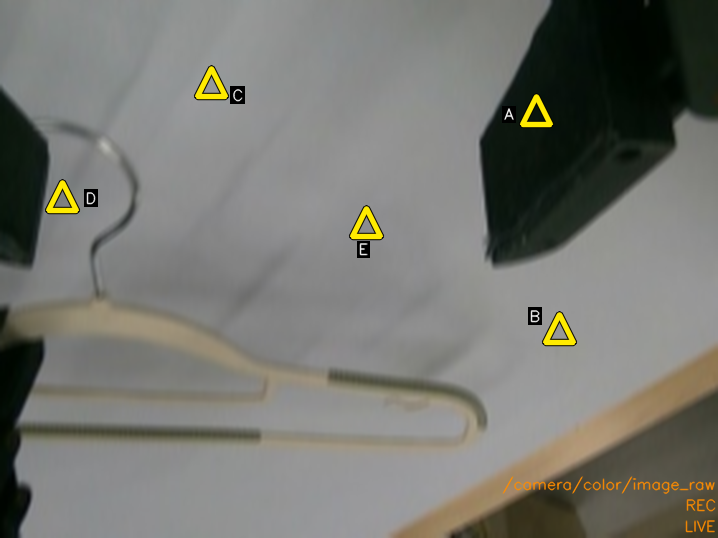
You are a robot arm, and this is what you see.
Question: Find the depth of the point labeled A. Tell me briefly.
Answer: Somewhere near 8.0 cm.

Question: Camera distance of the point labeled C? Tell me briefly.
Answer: That's 22.8 cm.

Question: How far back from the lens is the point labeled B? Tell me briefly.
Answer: The point labeled B sits about 36.7 cm away.

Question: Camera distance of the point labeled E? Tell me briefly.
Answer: I'd estimate 28.9 cm.

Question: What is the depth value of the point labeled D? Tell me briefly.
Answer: The point labeled D sits about 25.2 cm away.

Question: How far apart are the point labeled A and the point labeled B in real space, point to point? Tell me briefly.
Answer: It's about 31.2 cm.

